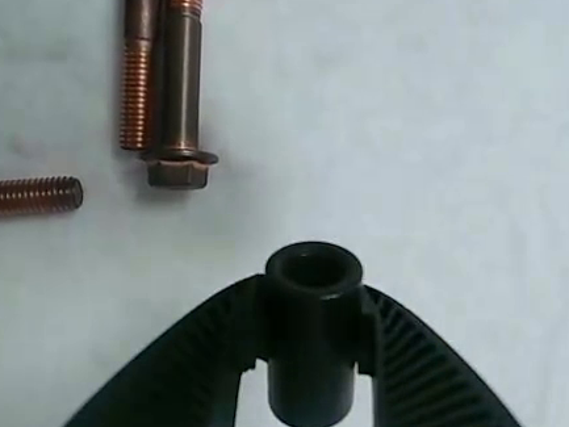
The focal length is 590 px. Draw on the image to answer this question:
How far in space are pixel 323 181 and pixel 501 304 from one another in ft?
0.205

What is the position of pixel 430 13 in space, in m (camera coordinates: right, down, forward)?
(0.041, -0.057, 0.166)

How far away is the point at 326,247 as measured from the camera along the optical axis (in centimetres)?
13.1

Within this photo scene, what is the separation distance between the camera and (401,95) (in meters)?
0.167

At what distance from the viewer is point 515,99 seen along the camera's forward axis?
166 mm

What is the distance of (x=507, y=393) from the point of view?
0.169 meters

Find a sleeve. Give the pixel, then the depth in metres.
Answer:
(313,347), 0.122 metres

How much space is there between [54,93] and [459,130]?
0.373 ft

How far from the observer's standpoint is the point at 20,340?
0.171 meters

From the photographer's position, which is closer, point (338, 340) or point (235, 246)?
point (338, 340)

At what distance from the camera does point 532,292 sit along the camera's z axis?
16.7 centimetres

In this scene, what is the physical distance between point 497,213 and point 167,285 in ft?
0.317

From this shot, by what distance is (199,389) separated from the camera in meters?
0.098

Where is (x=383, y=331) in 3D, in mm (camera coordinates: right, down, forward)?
(19, 23, 115)

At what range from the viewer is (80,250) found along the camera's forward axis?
0.560ft

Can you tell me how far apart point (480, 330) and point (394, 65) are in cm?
8.0

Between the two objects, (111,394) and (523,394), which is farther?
(523,394)

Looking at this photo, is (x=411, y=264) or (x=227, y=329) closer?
(x=227, y=329)
